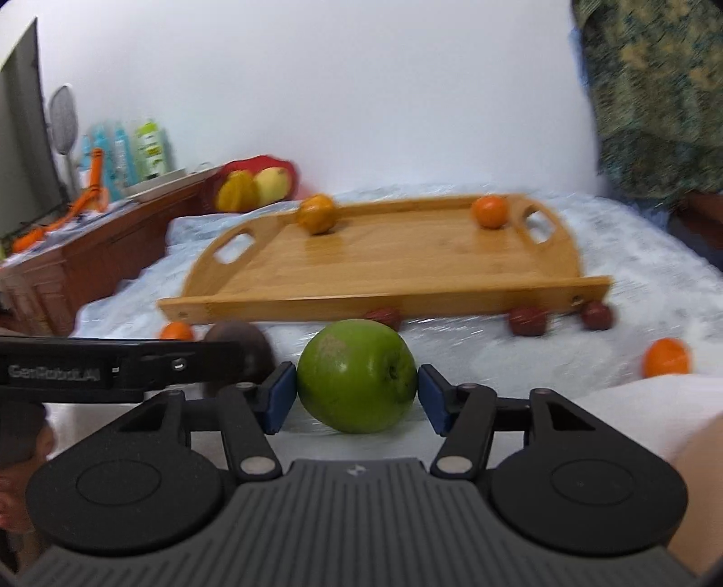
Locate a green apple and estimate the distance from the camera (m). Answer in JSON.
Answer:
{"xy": [357, 375], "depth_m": 0.120}

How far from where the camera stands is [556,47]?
0.524 m

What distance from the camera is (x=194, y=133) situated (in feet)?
2.635

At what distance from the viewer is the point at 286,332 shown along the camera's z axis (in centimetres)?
25.3

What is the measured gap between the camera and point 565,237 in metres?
0.249

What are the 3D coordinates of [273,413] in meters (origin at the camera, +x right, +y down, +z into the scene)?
(-0.026, 0.038, 0.096)

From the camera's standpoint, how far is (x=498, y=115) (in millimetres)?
645

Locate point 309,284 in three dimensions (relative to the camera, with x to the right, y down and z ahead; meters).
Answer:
(-0.045, -0.004, 0.306)

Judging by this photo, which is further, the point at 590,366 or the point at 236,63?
the point at 236,63

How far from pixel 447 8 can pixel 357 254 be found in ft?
2.167

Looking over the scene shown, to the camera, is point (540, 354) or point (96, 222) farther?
point (96, 222)

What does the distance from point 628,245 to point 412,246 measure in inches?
10.47

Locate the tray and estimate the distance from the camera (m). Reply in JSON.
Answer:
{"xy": [384, 298], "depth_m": 0.231}

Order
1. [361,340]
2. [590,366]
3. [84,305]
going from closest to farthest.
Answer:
[361,340], [590,366], [84,305]

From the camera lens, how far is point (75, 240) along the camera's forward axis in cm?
38.3

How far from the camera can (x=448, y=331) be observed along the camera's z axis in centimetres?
22.2

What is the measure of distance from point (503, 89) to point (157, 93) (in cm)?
96.0

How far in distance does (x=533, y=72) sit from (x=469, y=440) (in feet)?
2.692

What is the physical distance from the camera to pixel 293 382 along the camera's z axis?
12.8 cm
